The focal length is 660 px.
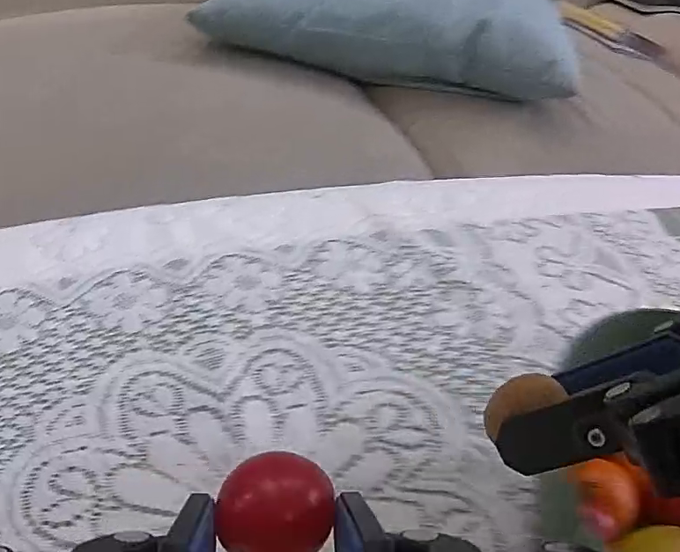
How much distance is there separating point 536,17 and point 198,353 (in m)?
0.61

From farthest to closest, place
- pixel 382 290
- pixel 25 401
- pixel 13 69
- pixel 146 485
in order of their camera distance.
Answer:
pixel 13 69
pixel 382 290
pixel 25 401
pixel 146 485

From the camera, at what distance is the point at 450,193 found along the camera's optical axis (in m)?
0.56

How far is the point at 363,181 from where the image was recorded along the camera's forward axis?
0.58 m

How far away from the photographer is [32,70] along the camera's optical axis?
0.68m

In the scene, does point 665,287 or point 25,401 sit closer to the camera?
point 25,401

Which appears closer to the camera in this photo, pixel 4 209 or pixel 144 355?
pixel 144 355

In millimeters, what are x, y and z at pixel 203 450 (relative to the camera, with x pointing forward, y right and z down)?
(313, -67, 86)

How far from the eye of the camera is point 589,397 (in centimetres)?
15.8

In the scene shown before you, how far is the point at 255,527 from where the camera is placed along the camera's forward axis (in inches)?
5.49

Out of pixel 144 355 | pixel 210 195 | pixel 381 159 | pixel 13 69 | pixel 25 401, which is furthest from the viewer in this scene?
pixel 13 69

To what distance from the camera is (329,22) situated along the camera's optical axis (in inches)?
27.76

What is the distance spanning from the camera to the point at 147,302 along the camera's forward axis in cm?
40.0

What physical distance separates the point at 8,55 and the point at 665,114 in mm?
890

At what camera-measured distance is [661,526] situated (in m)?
0.25

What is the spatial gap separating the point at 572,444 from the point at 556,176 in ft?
1.69

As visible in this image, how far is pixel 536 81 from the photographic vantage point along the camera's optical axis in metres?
0.70

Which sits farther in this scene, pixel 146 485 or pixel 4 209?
pixel 4 209

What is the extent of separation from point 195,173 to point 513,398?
1.344ft

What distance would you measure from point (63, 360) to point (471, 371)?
240 mm

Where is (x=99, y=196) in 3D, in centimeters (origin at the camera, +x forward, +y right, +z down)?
(50.4, -19.2, -6.7)

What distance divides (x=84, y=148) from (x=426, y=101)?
1.281ft

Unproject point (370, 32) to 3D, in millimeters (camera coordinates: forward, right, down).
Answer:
(706, 38, -275)
